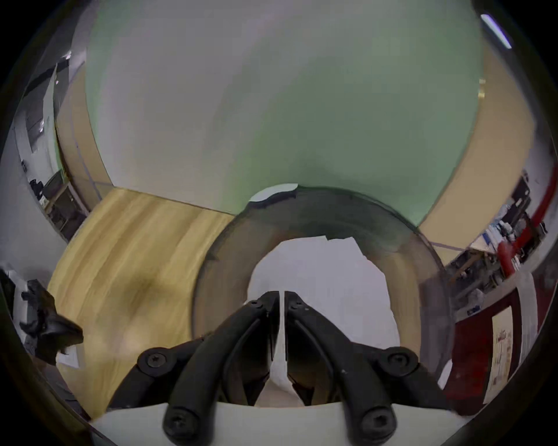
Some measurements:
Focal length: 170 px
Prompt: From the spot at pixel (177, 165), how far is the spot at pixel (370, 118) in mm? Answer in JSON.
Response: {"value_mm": 432}

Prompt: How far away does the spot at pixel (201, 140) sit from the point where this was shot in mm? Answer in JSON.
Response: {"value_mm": 293}

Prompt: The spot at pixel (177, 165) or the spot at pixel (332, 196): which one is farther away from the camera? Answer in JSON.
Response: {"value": "spot at pixel (177, 165)"}

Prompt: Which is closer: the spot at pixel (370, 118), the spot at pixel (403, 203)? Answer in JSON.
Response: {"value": "spot at pixel (370, 118)"}

